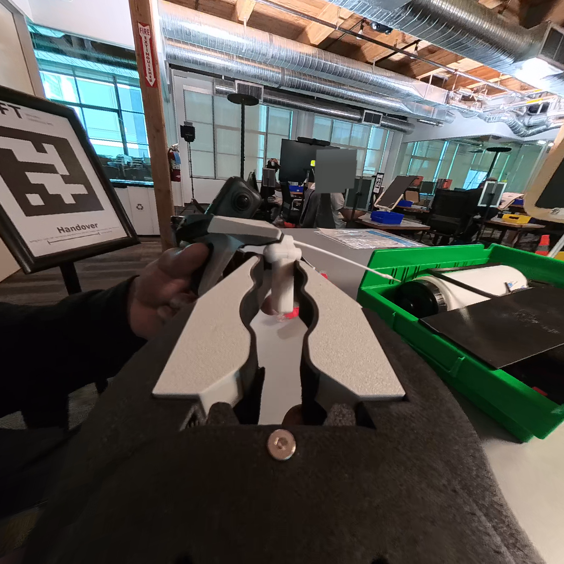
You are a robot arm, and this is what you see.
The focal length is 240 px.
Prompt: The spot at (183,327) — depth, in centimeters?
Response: roughly 8.4 centimeters

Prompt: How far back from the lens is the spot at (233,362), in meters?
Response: roughly 0.072 meters

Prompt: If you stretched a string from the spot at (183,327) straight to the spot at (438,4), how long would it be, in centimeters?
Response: roughly 380.6 centimeters

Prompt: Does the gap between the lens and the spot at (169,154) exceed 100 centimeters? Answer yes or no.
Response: yes

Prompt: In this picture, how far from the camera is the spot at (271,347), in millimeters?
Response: roughly 272 millimeters

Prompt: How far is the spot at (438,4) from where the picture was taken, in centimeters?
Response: roughly 228.3 centimeters

